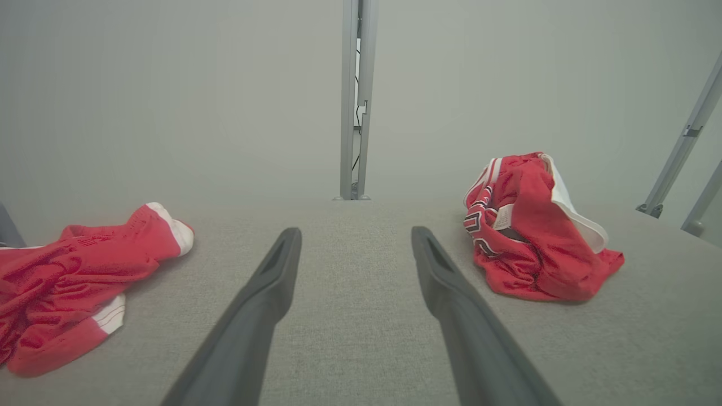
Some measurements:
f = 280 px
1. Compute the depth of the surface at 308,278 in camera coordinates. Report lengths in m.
about 0.28 m
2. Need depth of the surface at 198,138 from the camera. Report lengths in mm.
about 684 mm
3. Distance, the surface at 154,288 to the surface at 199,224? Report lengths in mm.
about 133 mm
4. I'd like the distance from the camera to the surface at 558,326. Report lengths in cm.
about 24 cm
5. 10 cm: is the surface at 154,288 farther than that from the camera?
yes
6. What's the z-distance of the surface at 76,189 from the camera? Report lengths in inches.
about 28 in
